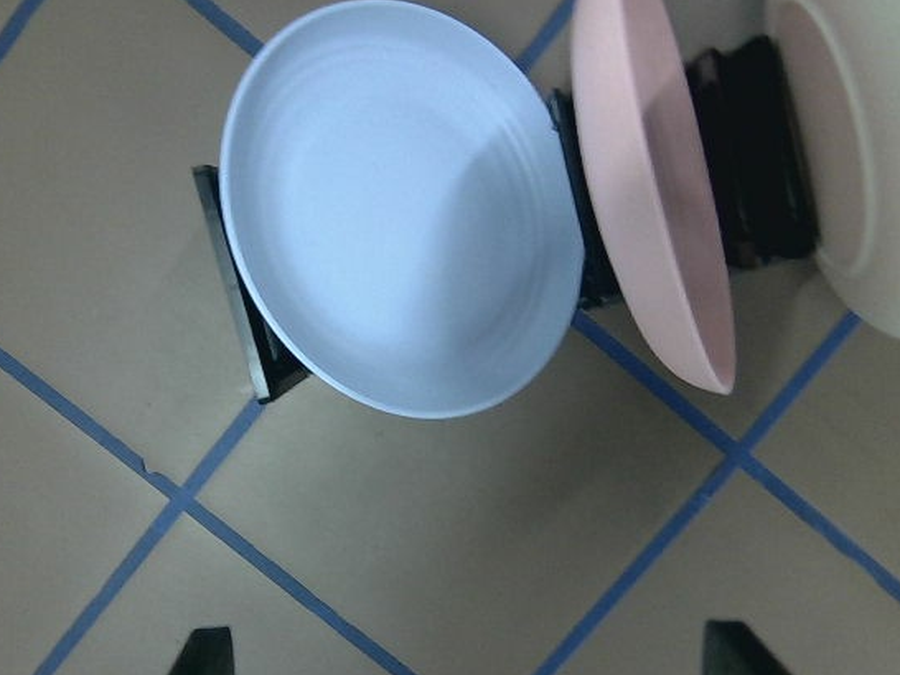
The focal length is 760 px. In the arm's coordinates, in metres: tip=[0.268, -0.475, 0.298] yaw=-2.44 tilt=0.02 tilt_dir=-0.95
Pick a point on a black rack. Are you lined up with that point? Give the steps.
Black rack: at (238, 314)
Going straight down, the gripper lands at: (427, 413)
Gap right in the picture ~ -0.093 m
Gap up in the picture ~ 0.063 m
Picture right, in the arm's axes = (cos(yaw), sin(yaw)) = (cos(-2.44), sin(-2.44)) = (-0.764, -0.645)
Picture up, in the arm's axes = (-sin(yaw), cos(yaw)) = (0.645, -0.764)
Move = gap right * picture right + gap up * picture up = -0.093 * (-0.764, -0.645) + 0.063 * (0.645, -0.764) = (0.112, 0.012) m
New position = tip + move = (0.268, -0.475) + (0.112, 0.012) = (0.380, -0.463) m
Length of the move = sqrt(0.112**2 + 0.012**2) = 0.113 m
Lined up (within 0.02 m)? 0.113 >= 0.02, so no
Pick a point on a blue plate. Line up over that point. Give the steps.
Blue plate: at (399, 217)
Going straight down, the gripper lands at: (427, 413)
Gap right in the picture ~ -0.013 m
Gap up in the picture ~ 0.112 m
Picture right, in the arm's axes = (cos(yaw), sin(yaw)) = (cos(-2.44), sin(-2.44)) = (-0.764, -0.645)
Picture up, in the arm's axes = (-sin(yaw), cos(yaw)) = (0.645, -0.764)
Move = gap right * picture right + gap up * picture up = -0.013 * (-0.764, -0.645) + 0.112 * (0.645, -0.764) = (0.082, -0.077) m
New position = tip + move = (0.268, -0.475) + (0.082, -0.077) = (0.350, -0.552) m
Length of the move = sqrt(0.082**2 + (-0.077)**2) = 0.112 m
Lined up before the move (within 0.02 m)? 0.112 >= 0.02, so no
